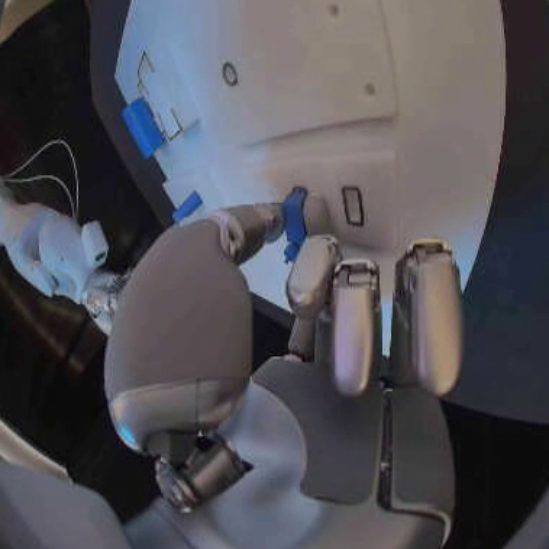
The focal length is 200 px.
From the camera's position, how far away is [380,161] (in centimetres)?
8.2

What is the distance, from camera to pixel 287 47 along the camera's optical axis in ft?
0.22

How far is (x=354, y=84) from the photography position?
65mm

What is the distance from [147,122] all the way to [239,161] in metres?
0.14

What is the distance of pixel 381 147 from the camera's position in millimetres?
81

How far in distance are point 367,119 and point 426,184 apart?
4.1 cm

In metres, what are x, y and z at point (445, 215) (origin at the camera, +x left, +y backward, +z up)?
(-0.093, -0.079, 0.023)

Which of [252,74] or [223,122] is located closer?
[252,74]

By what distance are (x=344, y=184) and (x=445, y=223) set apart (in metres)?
0.06

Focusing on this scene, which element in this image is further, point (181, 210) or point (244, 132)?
point (181, 210)

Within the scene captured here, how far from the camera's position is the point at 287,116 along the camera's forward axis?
0.10m

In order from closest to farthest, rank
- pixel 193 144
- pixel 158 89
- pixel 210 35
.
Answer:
pixel 210 35, pixel 158 89, pixel 193 144

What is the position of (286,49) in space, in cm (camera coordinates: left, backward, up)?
(-0.5, -6.9, 8.6)

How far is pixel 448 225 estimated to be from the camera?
0.266ft

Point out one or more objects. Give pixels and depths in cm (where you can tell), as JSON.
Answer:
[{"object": "flat white task board", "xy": [351, 29]}, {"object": "small blue plastic peg", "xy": [294, 219], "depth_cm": 12.2}]

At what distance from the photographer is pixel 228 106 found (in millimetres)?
114

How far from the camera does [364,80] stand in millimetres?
61

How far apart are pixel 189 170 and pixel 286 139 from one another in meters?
0.15
